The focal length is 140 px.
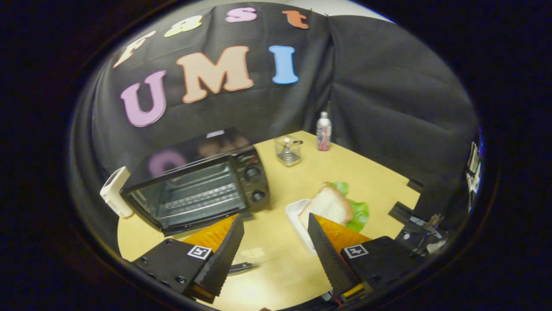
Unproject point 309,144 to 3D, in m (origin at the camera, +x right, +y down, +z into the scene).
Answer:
(0.156, -0.096, 0.708)

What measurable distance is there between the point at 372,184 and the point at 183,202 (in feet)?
1.946

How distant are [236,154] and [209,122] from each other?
0.499 m

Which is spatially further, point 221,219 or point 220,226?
point 221,219

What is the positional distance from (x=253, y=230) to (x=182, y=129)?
61.8 cm

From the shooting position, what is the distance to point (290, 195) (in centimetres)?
40.1

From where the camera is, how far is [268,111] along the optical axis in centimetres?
73.0

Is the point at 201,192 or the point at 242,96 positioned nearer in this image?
the point at 201,192

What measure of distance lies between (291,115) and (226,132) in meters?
0.529

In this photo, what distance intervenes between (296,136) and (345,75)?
618 millimetres

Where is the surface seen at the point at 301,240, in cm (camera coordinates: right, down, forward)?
(4.9, 19.5, 25.6)

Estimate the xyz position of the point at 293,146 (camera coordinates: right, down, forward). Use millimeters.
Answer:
(55, -65, 523)

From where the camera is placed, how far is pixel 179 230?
0.814 ft

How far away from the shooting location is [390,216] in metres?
0.258

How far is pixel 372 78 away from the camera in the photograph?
57.7cm

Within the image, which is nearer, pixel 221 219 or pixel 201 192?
pixel 221 219

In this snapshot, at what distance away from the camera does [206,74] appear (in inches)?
18.70

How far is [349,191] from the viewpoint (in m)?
0.383

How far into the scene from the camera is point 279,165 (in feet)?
1.844

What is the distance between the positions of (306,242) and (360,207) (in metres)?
0.144

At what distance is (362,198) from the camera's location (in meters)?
0.345

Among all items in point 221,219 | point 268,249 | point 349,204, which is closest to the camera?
point 349,204

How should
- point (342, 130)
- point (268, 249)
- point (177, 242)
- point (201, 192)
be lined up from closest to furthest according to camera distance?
point (177, 242), point (268, 249), point (201, 192), point (342, 130)
